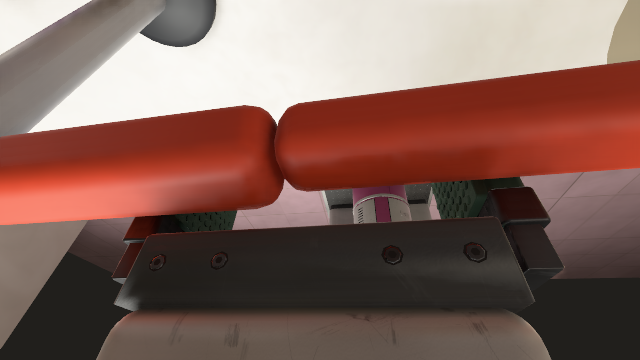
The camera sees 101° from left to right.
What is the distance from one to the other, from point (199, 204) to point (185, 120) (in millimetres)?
23

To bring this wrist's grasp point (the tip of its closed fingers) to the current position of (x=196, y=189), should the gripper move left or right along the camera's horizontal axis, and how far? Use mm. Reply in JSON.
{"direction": "left", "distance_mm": 35}

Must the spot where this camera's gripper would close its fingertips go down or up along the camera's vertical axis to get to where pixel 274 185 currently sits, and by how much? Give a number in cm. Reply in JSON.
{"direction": "down", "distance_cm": 2.1}

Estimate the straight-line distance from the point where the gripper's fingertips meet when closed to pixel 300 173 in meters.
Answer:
0.065

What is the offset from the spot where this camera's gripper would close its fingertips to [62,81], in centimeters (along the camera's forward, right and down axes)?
(2.5, -15.3, -3.8)

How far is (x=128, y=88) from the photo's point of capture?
0.352 metres

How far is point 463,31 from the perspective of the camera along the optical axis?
28.1 centimetres

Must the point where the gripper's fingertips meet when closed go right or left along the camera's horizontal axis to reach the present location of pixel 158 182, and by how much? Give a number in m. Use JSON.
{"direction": "left", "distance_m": 0.044}

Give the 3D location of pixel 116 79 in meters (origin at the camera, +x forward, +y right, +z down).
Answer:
(0.342, -0.262, -0.129)

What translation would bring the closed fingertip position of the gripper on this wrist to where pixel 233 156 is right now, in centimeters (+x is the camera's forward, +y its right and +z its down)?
(-6.7, -2.3, 1.4)

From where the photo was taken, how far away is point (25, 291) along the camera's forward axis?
169.8 cm

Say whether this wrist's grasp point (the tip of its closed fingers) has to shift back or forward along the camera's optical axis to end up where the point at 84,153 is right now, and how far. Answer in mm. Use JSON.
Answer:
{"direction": "back", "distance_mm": 59}

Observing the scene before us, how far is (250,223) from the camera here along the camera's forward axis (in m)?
2.079

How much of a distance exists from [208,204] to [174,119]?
0.025 metres

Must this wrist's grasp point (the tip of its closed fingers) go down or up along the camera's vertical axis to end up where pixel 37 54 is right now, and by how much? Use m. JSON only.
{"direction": "up", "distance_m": 0.049}

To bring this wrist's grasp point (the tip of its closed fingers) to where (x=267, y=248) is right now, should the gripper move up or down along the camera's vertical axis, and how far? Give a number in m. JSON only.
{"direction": "down", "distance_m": 0.037}

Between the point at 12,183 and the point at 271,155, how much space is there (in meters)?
0.073

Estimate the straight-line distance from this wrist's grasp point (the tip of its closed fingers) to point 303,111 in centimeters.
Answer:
6.1

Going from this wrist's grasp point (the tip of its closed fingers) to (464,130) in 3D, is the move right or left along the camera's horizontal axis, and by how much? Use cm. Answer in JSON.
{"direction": "right", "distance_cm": 2.9}

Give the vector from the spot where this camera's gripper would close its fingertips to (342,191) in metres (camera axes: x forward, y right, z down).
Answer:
(1.160, 0.106, 0.076)
